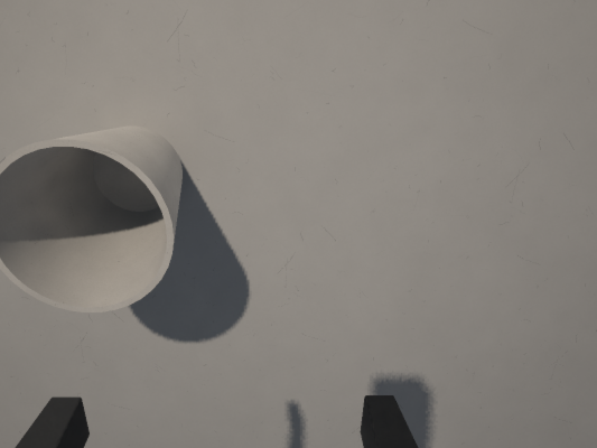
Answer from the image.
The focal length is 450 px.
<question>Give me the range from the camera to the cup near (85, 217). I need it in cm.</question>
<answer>26.1 centimetres</answer>
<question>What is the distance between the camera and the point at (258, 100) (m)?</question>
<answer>0.275 metres</answer>
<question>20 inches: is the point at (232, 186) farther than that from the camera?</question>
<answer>no</answer>
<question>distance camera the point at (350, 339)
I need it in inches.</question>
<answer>13.7 inches</answer>
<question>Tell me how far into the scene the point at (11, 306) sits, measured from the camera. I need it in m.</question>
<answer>0.317 metres</answer>
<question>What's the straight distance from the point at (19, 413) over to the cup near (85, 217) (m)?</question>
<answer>0.205 metres</answer>
